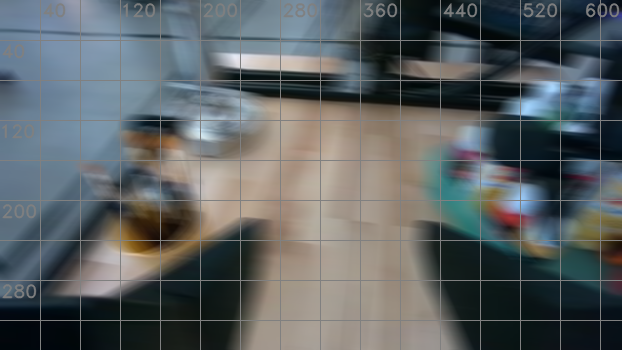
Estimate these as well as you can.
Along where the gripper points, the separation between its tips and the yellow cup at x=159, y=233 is 20.0 centimeters.
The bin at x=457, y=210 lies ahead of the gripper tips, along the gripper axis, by 26.0 centimeters.
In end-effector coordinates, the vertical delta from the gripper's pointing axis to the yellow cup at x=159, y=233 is 11.7 centimeters down.
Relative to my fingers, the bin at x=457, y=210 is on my right.
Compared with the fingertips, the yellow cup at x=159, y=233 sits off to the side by 17.7 centimeters left.
